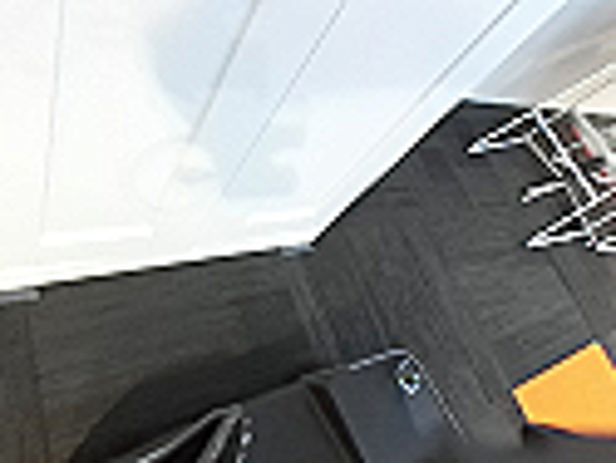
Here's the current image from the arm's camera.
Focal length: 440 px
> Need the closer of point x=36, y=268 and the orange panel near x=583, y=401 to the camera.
point x=36, y=268
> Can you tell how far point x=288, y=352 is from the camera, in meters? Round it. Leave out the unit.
1.07
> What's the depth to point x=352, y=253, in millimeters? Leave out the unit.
1346
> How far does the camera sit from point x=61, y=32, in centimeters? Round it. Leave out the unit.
42
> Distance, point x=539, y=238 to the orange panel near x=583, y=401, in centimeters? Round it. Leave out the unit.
66
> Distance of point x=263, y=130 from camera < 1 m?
Yes.
